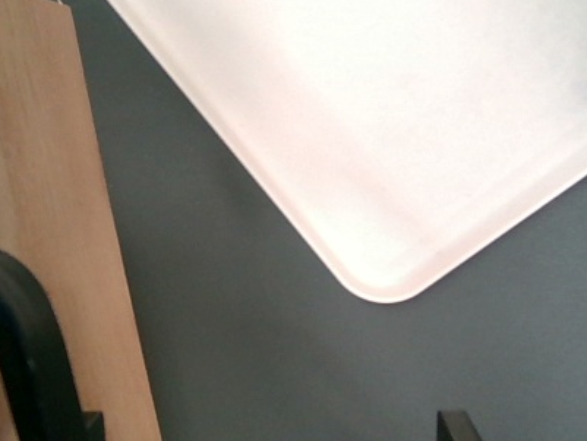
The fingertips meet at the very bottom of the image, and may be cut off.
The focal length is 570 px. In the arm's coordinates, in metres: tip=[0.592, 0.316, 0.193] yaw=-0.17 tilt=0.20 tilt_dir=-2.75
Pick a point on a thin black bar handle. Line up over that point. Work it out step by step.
Thin black bar handle: pixel (3, 359)
Spot straight below the gripper: (343, 236)
Gap right in the picture ≈ -0.038 m
Gap up in the picture ≈ 0.039 m (as if seen from straight overhead; perspective puts the point's pixel below the landing spot)
Picture right, in the arm's axes = (cos(yaw), sin(yaw)) = (cos(-0.17), sin(-0.17)) = (0.986, -0.169)
Picture up, in the arm's axes = (-sin(yaw), cos(yaw)) = (0.169, 0.986)
Move = gap right * picture right + gap up * picture up = -0.038 * (0.986, -0.169) + 0.039 * (0.169, 0.986) = (-0.031, 0.045) m
Target = tip + move = (0.592, 0.316) + (-0.031, 0.045) = (0.561, 0.361) m
Length of the move = sqrt((-0.031)^2 + 0.045^2) = 0.055 m
Lined up already (within 0.02 m)? 0.055 >= 0.02, so no
